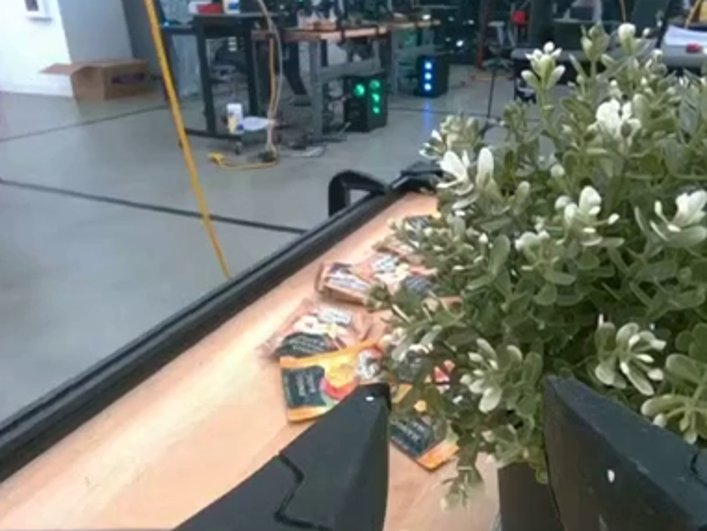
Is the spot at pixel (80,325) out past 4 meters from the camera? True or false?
false
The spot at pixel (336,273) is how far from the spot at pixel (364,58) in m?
roughly 4.60 meters
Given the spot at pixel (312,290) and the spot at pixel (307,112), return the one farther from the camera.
the spot at pixel (307,112)
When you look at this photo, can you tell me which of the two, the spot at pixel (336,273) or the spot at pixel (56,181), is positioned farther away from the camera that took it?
the spot at pixel (56,181)
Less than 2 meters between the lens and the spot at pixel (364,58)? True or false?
false
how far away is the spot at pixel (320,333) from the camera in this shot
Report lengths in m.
roughly 0.45 meters
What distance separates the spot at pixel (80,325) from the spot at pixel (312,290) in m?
roughly 1.89 meters
